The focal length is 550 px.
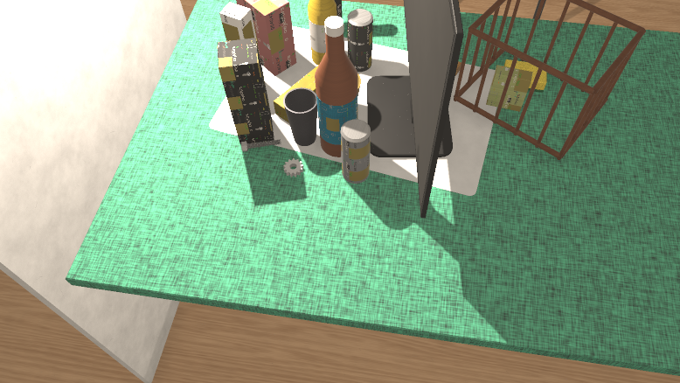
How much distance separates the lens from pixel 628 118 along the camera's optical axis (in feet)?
3.722

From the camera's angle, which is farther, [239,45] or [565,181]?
[565,181]

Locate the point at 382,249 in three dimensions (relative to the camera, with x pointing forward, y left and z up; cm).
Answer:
(98.0, -7.6, -10.5)

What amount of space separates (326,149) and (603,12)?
58.6cm

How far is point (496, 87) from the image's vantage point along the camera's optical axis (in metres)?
1.117

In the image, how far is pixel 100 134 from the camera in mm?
1170

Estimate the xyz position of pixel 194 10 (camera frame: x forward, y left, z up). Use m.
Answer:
(1.355, 0.356, 0.441)

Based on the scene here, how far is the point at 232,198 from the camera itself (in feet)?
3.438

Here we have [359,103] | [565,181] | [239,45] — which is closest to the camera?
[239,45]

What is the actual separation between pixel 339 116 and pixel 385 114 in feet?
0.580

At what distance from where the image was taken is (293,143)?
3.669 feet

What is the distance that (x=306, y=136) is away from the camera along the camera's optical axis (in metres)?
1.086

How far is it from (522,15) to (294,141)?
5.655ft

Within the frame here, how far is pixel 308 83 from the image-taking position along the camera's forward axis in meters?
1.154

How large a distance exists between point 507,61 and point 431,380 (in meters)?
0.913

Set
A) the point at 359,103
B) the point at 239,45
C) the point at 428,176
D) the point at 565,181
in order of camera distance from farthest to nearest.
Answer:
1. the point at 359,103
2. the point at 565,181
3. the point at 239,45
4. the point at 428,176

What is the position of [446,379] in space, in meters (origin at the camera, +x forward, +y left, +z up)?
(1.561, -0.306, -0.543)

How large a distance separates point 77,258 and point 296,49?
25.48 inches

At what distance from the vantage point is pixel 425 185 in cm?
83.7

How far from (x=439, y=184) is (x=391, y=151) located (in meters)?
0.117

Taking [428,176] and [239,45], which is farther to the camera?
[239,45]

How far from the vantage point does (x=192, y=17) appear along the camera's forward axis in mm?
1341

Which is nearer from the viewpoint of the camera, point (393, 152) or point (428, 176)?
point (428, 176)
